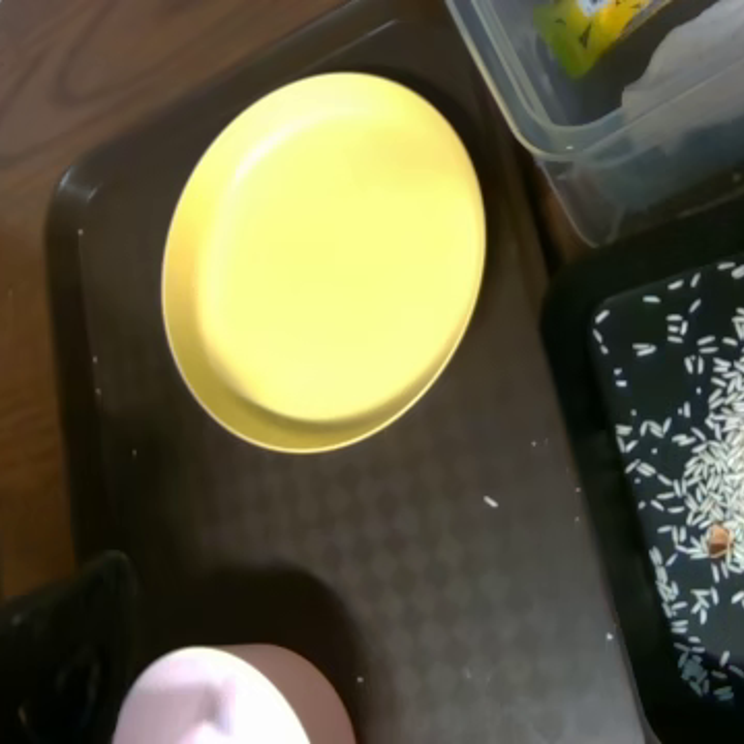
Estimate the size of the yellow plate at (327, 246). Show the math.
True size: about 18.7 cm
Edges: (262, 445), (384, 78)
Apparent size = sqrt((384 - 262)^2 + (445 - 78)^2) = 387 px
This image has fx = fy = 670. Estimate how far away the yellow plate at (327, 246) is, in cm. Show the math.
Depth = focal length * true size / apparent size = 670 * 18.7 / 387 = 32.4 cm
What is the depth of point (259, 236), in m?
0.353
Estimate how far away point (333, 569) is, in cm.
32.2
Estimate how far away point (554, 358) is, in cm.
28.1
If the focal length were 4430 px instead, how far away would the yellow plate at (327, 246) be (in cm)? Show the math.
Depth = focal length * true size / apparent size = 4430 * 18.7 / 387 = 214.1 cm
